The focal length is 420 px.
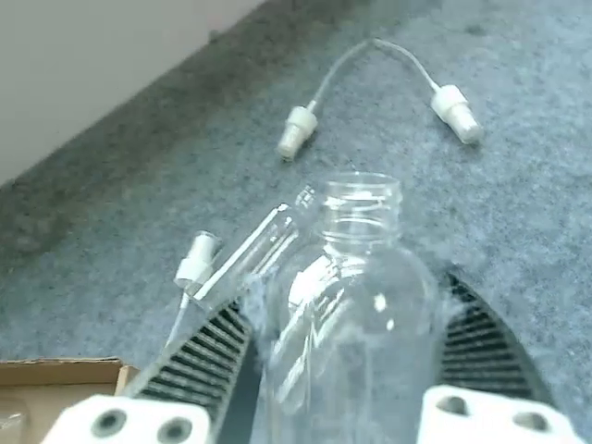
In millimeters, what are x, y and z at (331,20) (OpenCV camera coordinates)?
(36, -201, 420)

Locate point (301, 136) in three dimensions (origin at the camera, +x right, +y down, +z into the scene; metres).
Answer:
(0.005, -0.068, 0.337)

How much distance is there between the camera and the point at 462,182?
0.296 m

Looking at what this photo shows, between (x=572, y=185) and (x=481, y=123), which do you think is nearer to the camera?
(x=572, y=185)

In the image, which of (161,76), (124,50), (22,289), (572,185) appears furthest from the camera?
(161,76)

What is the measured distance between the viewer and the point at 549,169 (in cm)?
28.5

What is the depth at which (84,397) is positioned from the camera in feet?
0.915

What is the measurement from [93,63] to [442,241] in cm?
35.0

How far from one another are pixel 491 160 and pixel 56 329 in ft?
1.119

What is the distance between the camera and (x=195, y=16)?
0.427 meters

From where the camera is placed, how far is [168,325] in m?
0.292

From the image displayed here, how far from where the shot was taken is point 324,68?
0.390 metres

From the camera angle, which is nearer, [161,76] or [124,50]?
[124,50]

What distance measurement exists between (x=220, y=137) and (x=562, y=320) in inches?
11.45

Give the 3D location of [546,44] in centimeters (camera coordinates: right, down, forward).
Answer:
(20.5, -14.4, 34.2)

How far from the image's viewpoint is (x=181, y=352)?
3.89 inches

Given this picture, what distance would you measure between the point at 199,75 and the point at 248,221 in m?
0.191

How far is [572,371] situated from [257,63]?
356mm

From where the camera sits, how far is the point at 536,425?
74 mm

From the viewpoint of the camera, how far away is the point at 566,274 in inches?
9.81

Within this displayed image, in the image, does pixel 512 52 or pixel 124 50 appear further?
pixel 124 50

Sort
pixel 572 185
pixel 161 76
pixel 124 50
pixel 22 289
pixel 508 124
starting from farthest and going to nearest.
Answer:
pixel 161 76
pixel 124 50
pixel 22 289
pixel 508 124
pixel 572 185

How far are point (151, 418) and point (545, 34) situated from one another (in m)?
0.405
